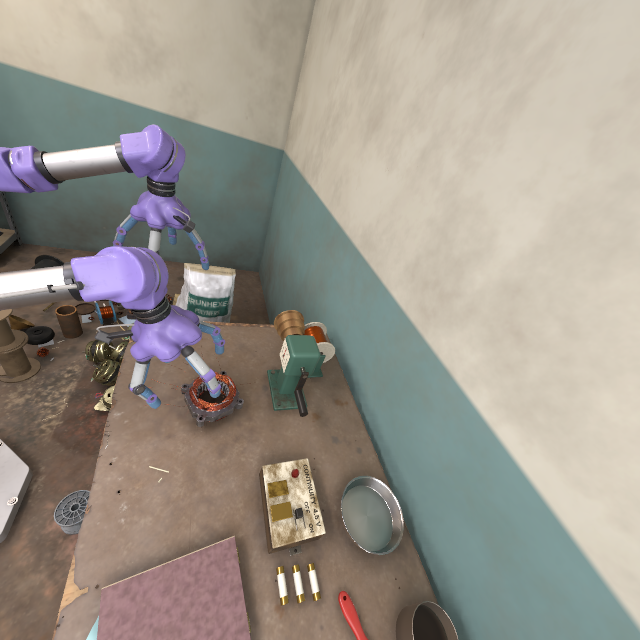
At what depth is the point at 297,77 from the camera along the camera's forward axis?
1.768m

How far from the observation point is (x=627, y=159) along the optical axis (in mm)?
377

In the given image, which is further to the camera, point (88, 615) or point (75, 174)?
point (75, 174)

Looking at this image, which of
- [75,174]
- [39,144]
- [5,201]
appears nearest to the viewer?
[75,174]

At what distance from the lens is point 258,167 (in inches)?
80.68

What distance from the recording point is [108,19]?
55.73 inches

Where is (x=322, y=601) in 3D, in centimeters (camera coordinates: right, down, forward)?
(0.5, 52.0, 51.4)

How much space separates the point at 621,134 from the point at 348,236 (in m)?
0.759

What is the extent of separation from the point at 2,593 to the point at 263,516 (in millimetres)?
973

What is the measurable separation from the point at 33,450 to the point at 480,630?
157.4 centimetres

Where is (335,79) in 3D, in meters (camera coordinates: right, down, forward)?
(0.070, -1.091, 1.262)

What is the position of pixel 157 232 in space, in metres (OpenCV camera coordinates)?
(-0.391, -0.211, 0.670)

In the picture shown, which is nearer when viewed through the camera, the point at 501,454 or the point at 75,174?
the point at 501,454

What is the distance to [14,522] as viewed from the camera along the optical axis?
3.143 ft

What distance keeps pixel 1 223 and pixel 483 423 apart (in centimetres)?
289.9

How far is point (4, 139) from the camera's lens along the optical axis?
159.9cm

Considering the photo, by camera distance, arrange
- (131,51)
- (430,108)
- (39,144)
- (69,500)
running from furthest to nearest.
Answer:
(39,144), (131,51), (69,500), (430,108)

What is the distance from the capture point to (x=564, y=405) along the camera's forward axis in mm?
426

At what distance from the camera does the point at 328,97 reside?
52.17 inches

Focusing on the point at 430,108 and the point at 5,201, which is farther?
the point at 5,201

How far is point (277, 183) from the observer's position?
84.68 inches

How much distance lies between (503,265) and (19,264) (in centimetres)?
265.1

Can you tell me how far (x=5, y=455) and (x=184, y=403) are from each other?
3.104 feet
